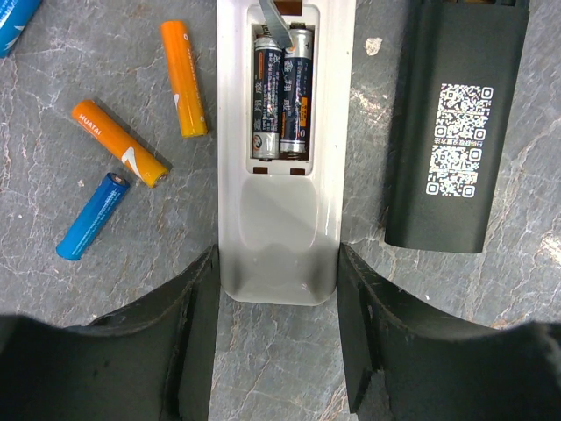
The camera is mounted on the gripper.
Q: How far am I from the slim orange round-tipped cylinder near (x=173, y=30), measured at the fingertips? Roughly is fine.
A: roughly 0.10 metres
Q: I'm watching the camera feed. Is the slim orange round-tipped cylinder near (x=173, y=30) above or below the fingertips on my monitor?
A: above
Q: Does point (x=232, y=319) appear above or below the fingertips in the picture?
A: below
